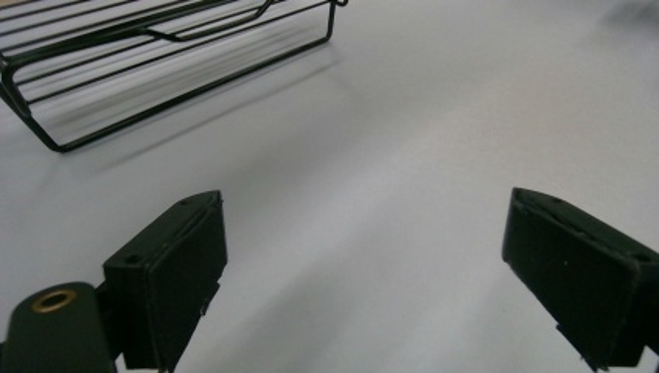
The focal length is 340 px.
> Tell me the distance between the camera and the surface at (289, 61).
About 24.8 centimetres
> The surface at (536, 108) and the surface at (289, 61): distance?
About 17.8 centimetres
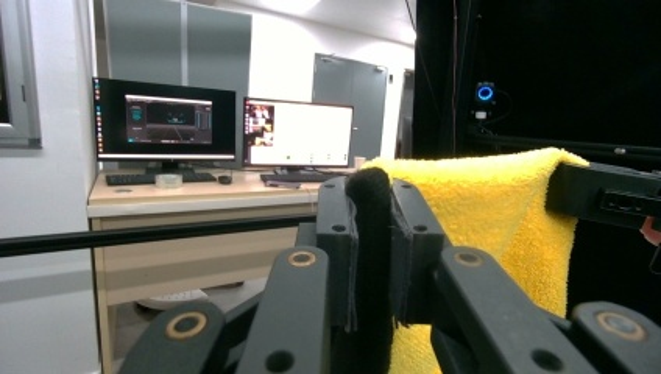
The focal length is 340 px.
> Tell me the distance between the camera and the surface at (49, 24).
About 98.9 centimetres
> The surface at (30, 38) and the surface at (278, 236): distance?
About 108.0 centimetres
